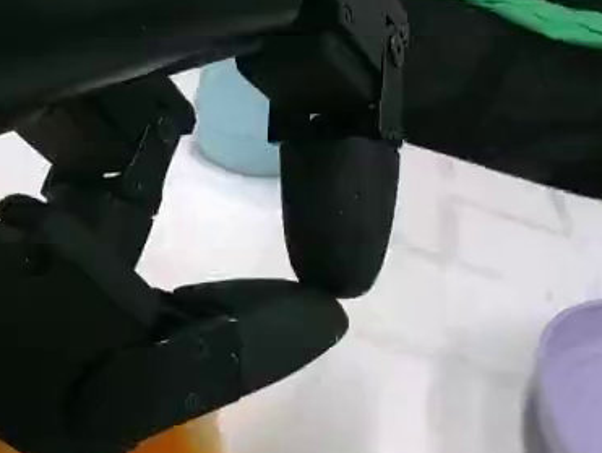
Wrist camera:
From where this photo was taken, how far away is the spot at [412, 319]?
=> About 29.1 centimetres
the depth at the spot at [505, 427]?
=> About 24.1 centimetres
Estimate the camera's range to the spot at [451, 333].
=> About 28.9 centimetres
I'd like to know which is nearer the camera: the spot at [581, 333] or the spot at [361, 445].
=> The spot at [361, 445]
